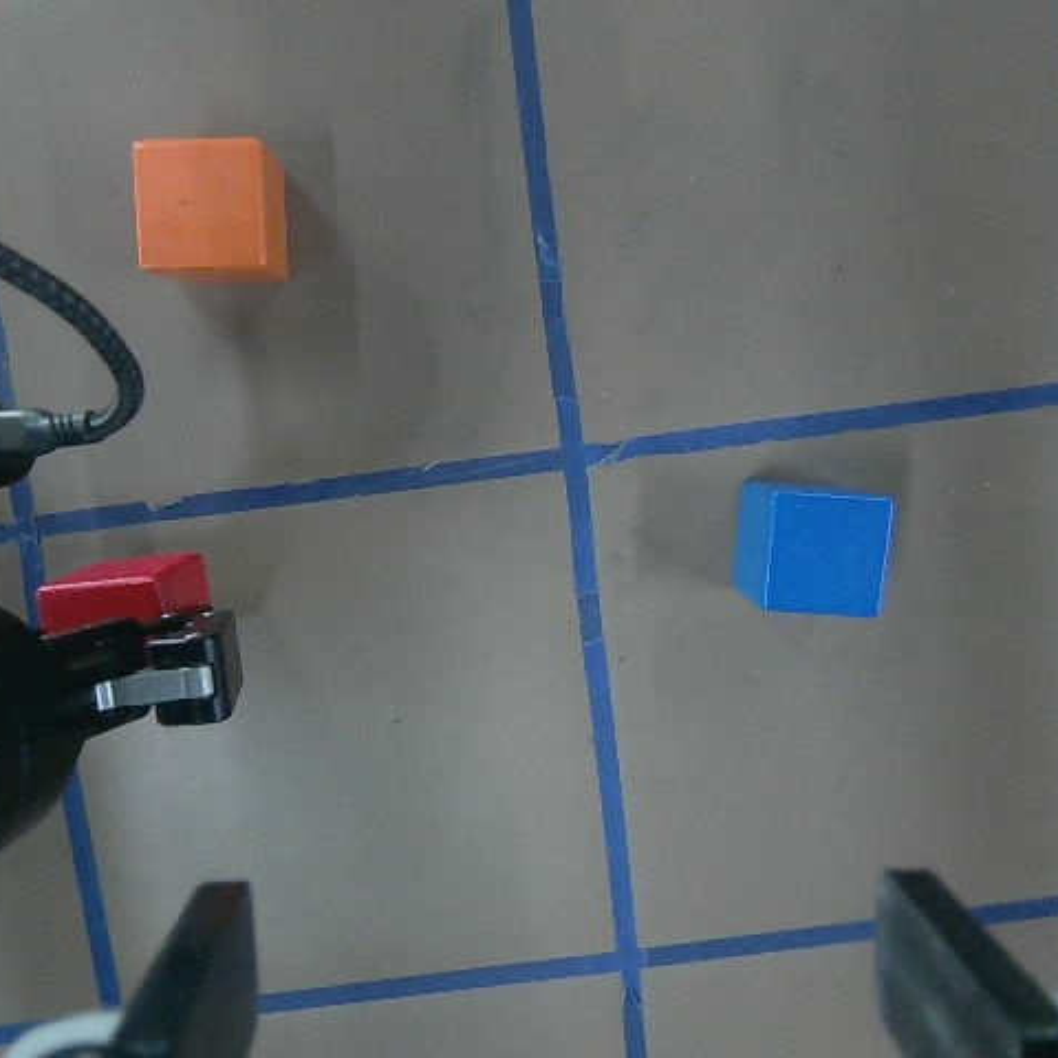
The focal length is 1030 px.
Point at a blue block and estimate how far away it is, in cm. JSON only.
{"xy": [814, 545], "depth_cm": 40.4}
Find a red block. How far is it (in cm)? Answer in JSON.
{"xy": [148, 589], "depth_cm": 38.7}
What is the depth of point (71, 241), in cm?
43.7
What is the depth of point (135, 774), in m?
0.467
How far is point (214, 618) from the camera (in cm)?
35.0
